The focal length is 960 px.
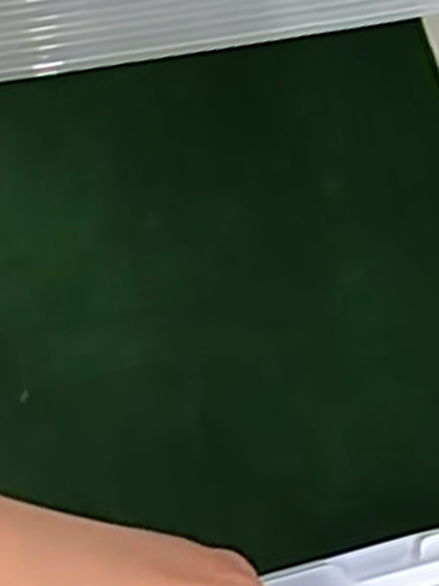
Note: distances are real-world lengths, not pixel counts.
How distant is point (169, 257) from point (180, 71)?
0.266 ft

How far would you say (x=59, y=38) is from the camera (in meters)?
0.357

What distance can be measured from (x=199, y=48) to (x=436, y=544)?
0.205 meters

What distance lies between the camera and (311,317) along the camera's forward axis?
350 millimetres

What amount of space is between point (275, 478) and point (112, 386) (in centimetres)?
6.1

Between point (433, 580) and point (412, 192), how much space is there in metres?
0.144

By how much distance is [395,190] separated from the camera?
365 millimetres

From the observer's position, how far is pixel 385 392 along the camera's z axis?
1.120 ft

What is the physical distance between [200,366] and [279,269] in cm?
4.7

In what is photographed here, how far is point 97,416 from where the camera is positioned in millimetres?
328

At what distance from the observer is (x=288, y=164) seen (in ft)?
1.202

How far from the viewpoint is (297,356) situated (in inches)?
13.54

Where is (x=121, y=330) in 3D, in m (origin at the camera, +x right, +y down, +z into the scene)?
(-0.035, 0.013, 0.342)

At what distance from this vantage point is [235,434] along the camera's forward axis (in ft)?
1.093

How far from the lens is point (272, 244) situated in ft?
1.177

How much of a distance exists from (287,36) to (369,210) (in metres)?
0.081

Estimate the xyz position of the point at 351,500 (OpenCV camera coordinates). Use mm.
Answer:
(42, 66, 328)

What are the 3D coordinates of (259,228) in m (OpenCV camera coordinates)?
(0.015, -0.024, 0.360)
